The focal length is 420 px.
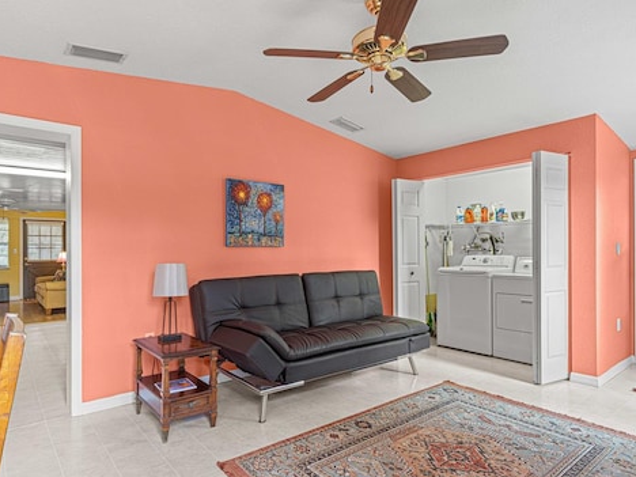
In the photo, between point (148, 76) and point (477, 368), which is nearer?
point (148, 76)

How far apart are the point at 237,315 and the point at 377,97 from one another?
229cm

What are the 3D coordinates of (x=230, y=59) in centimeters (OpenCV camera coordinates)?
(-67, -136, 318)

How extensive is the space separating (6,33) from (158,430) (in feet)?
8.83

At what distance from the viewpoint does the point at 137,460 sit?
2.41 meters

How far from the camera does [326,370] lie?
3.23m

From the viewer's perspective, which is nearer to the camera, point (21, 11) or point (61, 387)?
point (21, 11)

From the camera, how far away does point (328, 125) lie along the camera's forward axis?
463 centimetres

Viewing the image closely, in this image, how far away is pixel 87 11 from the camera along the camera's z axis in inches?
95.1

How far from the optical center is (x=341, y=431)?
2767 millimetres

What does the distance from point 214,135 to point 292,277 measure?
1513 mm

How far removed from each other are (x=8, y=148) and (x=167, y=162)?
2391 millimetres

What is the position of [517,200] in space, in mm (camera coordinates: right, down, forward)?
(2561, -487, 5350)

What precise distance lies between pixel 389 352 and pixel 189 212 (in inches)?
84.7

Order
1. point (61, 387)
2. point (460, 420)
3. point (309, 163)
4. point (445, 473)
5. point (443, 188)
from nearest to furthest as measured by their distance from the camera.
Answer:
1. point (445, 473)
2. point (460, 420)
3. point (61, 387)
4. point (309, 163)
5. point (443, 188)

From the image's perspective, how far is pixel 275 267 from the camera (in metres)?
4.29

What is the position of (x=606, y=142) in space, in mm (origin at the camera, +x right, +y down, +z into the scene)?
(2722, -908, 3925)

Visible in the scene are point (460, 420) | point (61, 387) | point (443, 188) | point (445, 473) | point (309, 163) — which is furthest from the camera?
point (443, 188)

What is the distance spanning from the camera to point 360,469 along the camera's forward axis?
2.30m

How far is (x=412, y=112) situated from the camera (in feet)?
13.2

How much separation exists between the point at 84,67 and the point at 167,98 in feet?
2.08

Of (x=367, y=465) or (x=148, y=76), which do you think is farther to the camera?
(x=148, y=76)

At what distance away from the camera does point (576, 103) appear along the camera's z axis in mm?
3559
